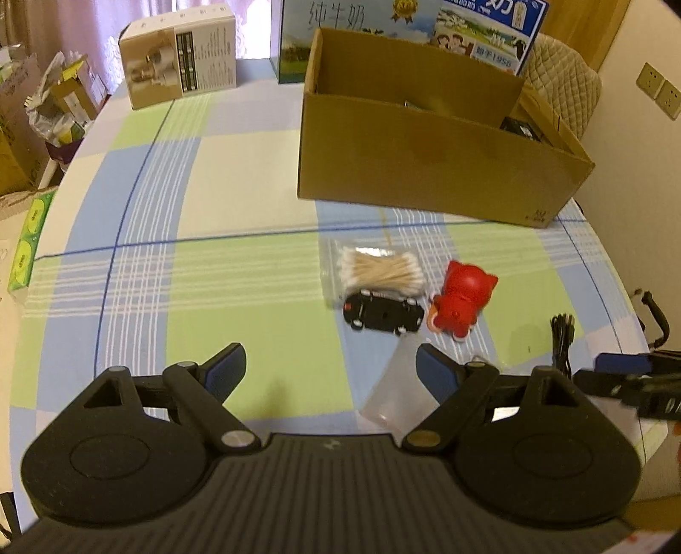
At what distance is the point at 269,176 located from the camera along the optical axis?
1.126 ft

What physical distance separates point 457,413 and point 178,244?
0.942ft

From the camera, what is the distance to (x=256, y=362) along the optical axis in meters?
0.237

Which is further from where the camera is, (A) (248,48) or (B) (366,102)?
(A) (248,48)

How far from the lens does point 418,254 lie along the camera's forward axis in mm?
313

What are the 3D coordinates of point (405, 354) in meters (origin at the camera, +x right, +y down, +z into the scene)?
(0.061, 0.070, 0.255)

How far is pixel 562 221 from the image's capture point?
0.382m

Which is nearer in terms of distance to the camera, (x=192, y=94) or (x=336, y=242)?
(x=336, y=242)

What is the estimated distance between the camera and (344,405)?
8.94 inches

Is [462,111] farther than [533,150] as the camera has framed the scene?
Yes

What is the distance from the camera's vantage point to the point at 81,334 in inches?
8.61

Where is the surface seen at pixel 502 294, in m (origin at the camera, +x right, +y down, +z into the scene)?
(0.178, 0.024, 0.299)

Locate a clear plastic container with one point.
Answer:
(398, 396)

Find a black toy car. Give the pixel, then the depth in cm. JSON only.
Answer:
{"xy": [383, 313], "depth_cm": 25.6}

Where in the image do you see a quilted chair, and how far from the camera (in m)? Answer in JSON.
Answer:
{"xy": [561, 76], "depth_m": 0.543}

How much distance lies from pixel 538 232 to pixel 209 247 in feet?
1.315

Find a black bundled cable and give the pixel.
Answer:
[561,341]

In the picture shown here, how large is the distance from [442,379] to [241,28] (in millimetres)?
1459

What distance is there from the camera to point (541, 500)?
3.5 cm

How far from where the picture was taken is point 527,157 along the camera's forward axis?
0.852ft

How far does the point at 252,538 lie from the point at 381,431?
207mm

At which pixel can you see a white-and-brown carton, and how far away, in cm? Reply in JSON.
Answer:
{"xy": [178, 81], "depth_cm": 38.6}

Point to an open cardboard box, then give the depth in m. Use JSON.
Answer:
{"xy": [425, 170], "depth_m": 0.288}
